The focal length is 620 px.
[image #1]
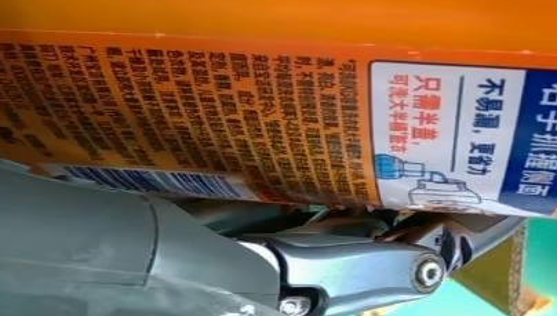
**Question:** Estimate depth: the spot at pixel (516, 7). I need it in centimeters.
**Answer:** 7.2 cm

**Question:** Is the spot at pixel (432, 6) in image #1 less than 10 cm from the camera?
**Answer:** yes

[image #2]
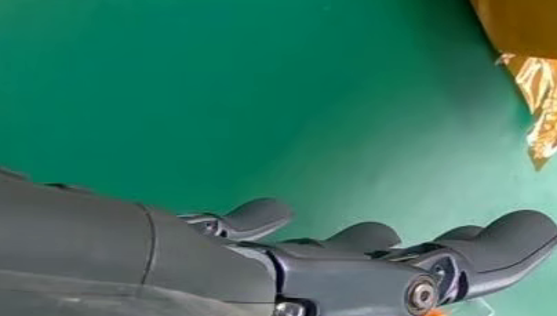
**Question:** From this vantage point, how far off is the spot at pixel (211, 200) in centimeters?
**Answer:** 28.1 cm

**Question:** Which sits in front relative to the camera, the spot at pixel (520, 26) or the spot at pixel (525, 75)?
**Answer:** the spot at pixel (520, 26)

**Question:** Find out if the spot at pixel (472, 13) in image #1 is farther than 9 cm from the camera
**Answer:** no

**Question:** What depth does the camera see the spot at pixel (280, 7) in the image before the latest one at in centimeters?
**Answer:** 7.9 cm

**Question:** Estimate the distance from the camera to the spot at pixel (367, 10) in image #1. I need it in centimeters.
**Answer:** 7.7 cm

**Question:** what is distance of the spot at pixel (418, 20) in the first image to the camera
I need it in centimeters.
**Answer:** 7.6 cm

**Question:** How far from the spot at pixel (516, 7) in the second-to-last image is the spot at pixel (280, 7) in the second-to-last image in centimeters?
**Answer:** 3.0 cm

